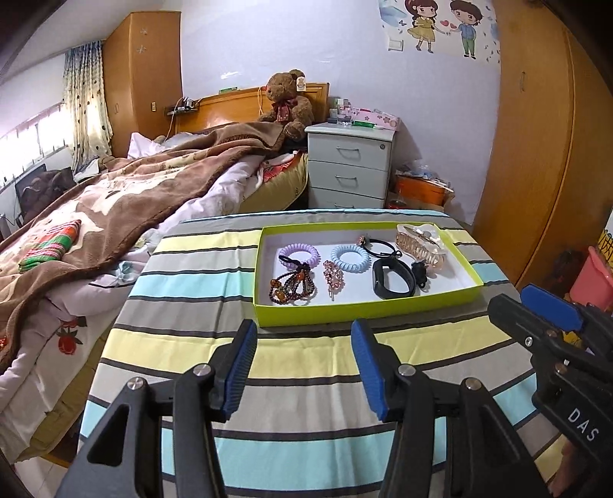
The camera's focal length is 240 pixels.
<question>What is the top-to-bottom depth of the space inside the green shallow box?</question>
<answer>approx. 3.1 cm</answer>
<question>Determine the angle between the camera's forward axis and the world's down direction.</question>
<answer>approx. 54 degrees</answer>
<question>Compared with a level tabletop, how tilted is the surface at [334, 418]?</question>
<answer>approx. 0 degrees</answer>
